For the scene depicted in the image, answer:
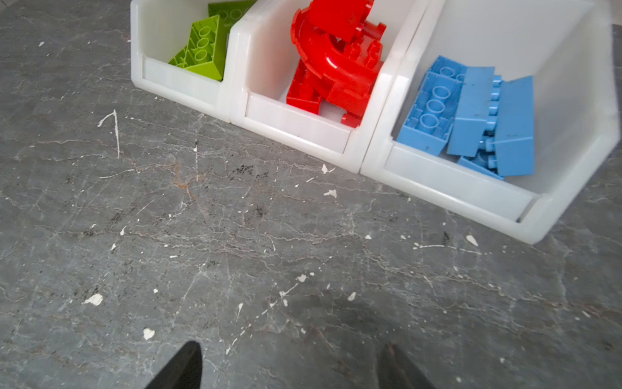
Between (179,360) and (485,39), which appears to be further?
(485,39)

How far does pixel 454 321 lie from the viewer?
0.18 meters

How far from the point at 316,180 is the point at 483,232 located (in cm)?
13.6

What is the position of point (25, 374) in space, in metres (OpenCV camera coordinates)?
(-0.191, 0.113, 0.157)

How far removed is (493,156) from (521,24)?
123 millimetres

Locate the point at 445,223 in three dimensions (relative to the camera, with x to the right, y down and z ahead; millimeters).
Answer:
(106, 22, 214)

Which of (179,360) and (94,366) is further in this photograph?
(94,366)

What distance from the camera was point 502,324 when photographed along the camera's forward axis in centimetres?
18.0

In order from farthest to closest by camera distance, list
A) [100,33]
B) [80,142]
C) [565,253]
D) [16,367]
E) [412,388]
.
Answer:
[100,33]
[80,142]
[565,253]
[16,367]
[412,388]

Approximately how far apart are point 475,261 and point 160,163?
0.28 m

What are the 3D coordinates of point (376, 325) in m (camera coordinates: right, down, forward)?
(0.043, 0.083, 0.177)

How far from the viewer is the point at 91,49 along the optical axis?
1.095 ft

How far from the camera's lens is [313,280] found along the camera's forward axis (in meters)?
0.19

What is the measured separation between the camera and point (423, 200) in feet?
0.73

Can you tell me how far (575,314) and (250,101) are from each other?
27.2cm

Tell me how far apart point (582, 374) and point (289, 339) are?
179 millimetres

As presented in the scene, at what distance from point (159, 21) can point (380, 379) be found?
32.4 centimetres

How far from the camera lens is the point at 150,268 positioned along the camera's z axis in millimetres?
192

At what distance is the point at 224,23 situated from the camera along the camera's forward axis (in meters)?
0.27

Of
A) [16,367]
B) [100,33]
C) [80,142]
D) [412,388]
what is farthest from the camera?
[100,33]

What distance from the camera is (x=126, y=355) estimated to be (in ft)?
0.54

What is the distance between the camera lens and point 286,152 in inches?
9.75

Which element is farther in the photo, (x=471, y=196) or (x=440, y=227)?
(x=440, y=227)
